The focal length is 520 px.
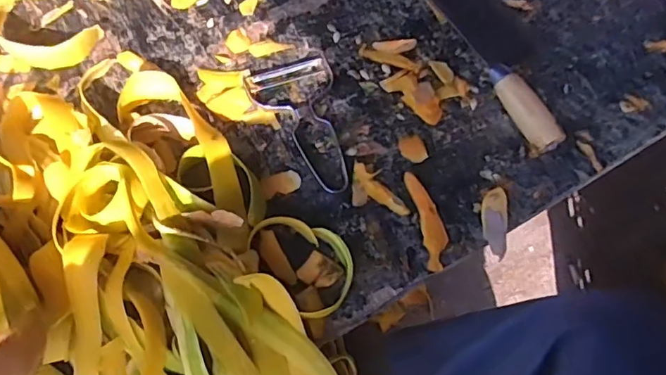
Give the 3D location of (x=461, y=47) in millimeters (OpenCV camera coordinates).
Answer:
(139, -155, 599)

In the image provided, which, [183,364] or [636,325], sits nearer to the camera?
[636,325]

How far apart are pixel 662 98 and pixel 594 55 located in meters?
0.086

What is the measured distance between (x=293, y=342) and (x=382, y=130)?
0.771 ft

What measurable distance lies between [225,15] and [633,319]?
47.5 cm

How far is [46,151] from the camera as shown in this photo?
1.500 ft

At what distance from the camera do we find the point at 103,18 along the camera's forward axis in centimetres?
56.3

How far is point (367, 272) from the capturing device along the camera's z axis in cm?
48.5

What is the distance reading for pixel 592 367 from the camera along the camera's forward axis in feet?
1.089

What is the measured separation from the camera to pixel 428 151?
540 mm

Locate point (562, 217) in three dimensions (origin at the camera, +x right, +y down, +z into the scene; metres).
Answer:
(0.364, 0.048, 0.878)

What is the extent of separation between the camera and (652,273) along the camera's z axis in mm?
833

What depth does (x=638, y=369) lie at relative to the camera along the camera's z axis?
0.324 metres

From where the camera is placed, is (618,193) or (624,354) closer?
(624,354)

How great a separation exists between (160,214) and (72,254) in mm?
74

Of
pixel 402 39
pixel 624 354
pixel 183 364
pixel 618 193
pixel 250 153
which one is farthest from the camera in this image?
pixel 618 193

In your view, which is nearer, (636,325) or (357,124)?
(636,325)

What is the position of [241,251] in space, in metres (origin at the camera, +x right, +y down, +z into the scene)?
(-0.082, 0.057, 0.454)

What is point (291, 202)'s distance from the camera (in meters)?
0.502

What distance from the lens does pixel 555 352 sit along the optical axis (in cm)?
35.8

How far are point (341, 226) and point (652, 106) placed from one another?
0.379 metres

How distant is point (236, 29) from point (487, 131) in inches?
11.41

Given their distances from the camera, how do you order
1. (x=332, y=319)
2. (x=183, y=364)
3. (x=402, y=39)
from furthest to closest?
(x=402, y=39) → (x=332, y=319) → (x=183, y=364)
